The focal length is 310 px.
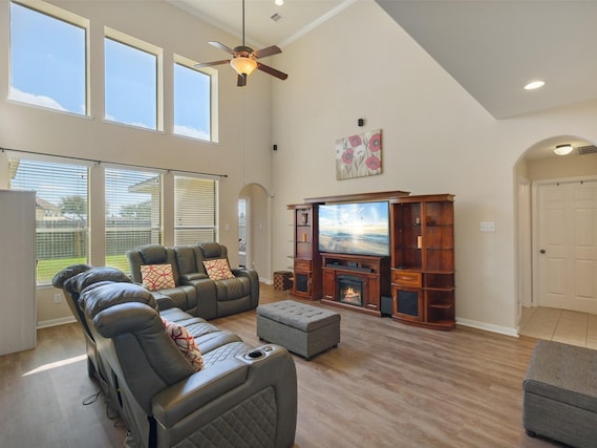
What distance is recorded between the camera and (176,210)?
594 cm

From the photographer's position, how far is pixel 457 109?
420 centimetres

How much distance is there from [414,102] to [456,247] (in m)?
2.29

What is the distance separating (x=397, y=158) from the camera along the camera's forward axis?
4.92m

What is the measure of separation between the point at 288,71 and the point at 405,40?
116 inches

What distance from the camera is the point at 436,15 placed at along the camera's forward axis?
5.69ft

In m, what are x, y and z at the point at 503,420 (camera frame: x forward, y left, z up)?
(2.12, -1.46, -1.40)

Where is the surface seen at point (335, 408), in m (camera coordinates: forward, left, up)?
(2.31, -0.28, -1.40)

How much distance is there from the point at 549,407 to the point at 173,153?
240 inches

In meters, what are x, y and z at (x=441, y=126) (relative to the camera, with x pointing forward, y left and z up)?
(4.38, -2.09, 1.43)

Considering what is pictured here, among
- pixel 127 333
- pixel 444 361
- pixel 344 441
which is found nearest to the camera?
pixel 127 333

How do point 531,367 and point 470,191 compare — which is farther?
point 470,191

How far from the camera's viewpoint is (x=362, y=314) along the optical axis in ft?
15.6

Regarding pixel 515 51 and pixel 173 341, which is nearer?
pixel 173 341

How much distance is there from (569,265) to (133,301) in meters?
5.94

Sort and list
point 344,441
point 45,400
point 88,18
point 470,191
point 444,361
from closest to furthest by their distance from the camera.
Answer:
point 344,441 → point 45,400 → point 444,361 → point 470,191 → point 88,18

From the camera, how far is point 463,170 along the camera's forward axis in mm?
4202

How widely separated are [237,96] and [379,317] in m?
5.41

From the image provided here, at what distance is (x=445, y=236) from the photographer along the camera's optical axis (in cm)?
413

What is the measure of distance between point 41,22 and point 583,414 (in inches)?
297

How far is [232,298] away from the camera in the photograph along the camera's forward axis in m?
4.75

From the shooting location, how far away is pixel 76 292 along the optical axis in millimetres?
2224

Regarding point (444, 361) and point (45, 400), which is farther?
point (444, 361)
